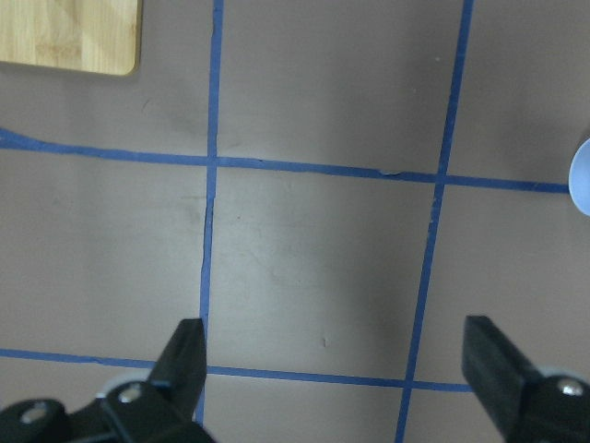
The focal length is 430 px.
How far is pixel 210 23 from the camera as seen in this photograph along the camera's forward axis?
0.42 m

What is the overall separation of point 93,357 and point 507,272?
474 millimetres

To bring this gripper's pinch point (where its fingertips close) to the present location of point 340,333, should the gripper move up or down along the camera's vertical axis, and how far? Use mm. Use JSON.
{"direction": "down", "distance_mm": 89}

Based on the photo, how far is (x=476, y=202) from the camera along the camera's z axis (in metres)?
0.46

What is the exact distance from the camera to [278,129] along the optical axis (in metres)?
0.44

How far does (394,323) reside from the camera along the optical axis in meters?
0.48

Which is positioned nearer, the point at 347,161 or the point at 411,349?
the point at 347,161

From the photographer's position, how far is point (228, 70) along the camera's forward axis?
1.402 feet

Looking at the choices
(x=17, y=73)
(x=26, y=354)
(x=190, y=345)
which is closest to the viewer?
(x=190, y=345)

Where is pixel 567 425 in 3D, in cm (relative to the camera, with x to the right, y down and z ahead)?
(5.2, 4.0, 8.4)

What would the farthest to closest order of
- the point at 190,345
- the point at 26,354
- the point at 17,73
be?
1. the point at 26,354
2. the point at 17,73
3. the point at 190,345

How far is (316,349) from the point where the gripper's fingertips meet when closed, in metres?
0.35

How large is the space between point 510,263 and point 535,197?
0.245 ft

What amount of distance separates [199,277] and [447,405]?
324mm

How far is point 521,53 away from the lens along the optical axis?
42.3 centimetres

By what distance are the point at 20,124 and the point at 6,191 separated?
0.07m

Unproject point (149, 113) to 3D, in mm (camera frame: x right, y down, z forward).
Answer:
(-154, -107, 436)

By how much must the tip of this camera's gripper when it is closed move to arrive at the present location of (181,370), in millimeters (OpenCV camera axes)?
(-45, 2, -41)

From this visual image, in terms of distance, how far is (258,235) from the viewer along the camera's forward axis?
1.517ft

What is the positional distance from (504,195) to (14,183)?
1.689 feet

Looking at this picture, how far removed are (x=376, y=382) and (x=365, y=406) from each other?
0.110 ft

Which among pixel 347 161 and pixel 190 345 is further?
pixel 347 161

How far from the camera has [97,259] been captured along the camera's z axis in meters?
0.47

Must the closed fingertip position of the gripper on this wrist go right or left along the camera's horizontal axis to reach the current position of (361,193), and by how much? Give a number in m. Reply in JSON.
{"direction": "right", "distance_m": 0.051}

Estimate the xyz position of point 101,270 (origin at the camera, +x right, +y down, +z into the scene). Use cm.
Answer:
(-21.9, 5.6, 47.1)

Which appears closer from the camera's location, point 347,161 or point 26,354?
point 347,161

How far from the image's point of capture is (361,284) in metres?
0.47
